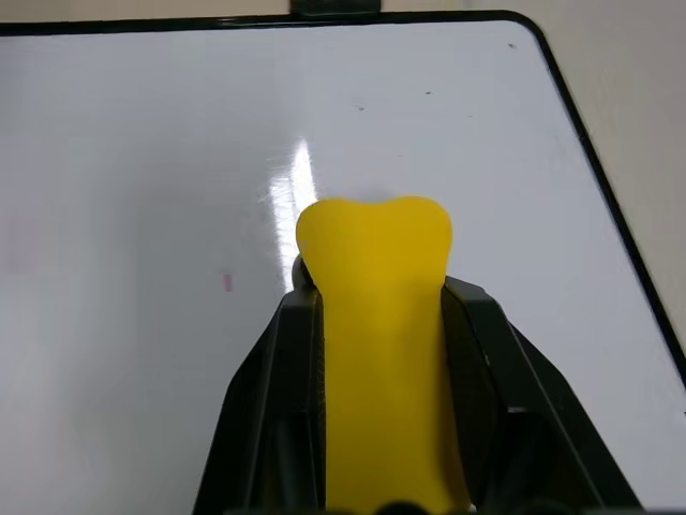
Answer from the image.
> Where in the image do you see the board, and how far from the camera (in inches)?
[140, 141], 4.6 inches
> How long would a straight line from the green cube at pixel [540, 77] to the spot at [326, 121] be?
No green cube in this image
